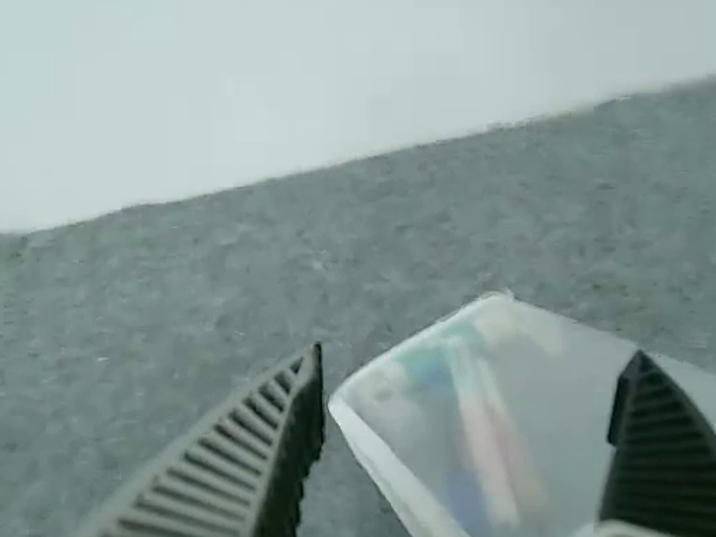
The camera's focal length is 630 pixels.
[INFO] the spot at 661,234 z distance from camera: 37 centimetres
[INFO] farther item, the spot at 688,333 vs the spot at 37,339: the spot at 37,339
[INFO] the spot at 449,167 depth: 44 centimetres
[INFO] the spot at 100,329 camera depth: 42 centimetres
[INFO] line length the spot at 688,333 to the spot at 661,234: 7 centimetres
